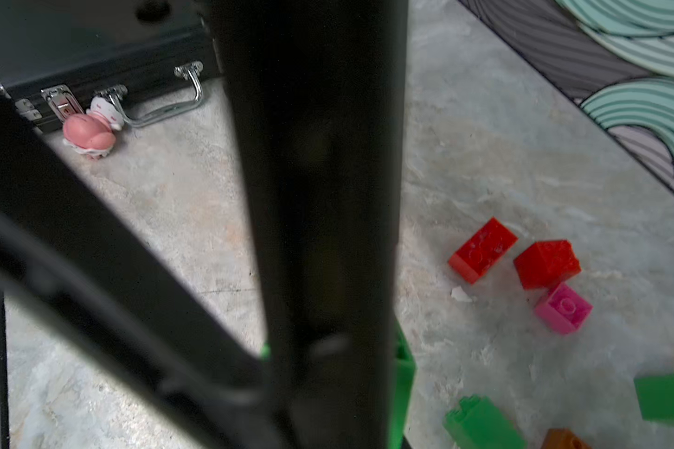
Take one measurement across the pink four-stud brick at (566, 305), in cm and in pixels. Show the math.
True span ~ 4.0 cm
Edges: (549, 326), (576, 293)
Span in pixels = sqrt((576 - 549)**2 + (326 - 293)**2) = 43 px
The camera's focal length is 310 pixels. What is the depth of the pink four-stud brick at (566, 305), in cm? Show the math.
Distance from the camera = focal length * true span / span in pixels = 310 * 4.0 / 43 = 28.8 cm
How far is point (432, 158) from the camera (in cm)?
38.5
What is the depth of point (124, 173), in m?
0.356
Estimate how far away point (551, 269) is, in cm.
29.0
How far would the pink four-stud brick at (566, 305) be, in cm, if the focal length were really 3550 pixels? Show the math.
Distance from the camera = focal length * true span / span in pixels = 3550 * 4.0 / 43 = 330.2 cm
